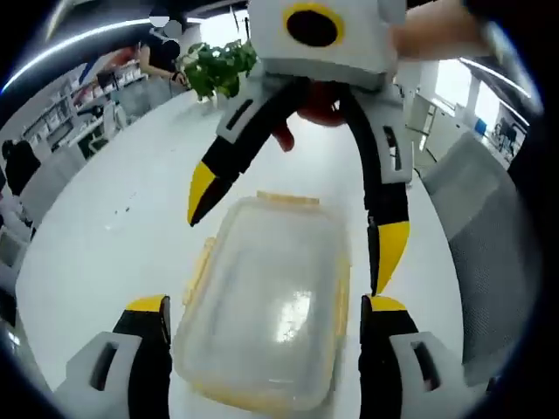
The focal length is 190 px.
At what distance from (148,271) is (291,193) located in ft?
0.798

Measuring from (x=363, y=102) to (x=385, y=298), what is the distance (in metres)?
0.118

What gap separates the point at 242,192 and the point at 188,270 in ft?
0.487

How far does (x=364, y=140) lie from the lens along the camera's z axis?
0.096 metres

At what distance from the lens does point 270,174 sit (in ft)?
1.068

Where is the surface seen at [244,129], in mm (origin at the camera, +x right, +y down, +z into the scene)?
(-20, -55, 115)

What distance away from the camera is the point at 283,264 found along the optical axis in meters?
0.211

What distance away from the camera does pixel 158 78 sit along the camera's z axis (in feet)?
2.999

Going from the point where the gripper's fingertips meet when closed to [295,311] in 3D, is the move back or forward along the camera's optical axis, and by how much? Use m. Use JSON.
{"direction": "forward", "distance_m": 0.048}

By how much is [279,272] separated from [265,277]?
0.058 ft

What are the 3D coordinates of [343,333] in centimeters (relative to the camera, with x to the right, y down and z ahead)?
(7.2, 12.6, 14.9)

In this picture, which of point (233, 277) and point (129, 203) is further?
point (129, 203)

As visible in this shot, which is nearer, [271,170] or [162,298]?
[162,298]

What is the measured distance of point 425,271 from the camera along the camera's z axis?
0.607ft

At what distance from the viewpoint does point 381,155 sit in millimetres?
88

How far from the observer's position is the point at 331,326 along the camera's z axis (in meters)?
0.157

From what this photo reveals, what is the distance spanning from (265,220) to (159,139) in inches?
19.46

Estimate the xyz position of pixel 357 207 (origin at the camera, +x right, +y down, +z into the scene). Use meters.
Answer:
(0.132, -0.006, 0.270)

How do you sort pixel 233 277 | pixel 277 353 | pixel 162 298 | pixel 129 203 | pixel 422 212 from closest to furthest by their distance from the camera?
pixel 162 298 < pixel 277 353 < pixel 233 277 < pixel 422 212 < pixel 129 203

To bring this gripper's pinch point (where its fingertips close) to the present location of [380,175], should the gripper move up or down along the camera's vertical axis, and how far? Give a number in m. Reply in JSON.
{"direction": "up", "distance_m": 0.071}

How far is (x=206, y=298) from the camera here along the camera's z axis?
18.1cm

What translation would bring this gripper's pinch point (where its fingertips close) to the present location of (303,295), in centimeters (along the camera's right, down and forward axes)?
(3.5, 4.0, 5.9)

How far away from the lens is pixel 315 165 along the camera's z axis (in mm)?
345

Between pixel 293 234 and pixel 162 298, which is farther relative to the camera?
pixel 293 234

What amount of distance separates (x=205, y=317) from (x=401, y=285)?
0.235 metres

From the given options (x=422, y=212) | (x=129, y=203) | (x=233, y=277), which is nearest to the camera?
(x=233, y=277)

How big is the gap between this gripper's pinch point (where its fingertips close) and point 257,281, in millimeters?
79
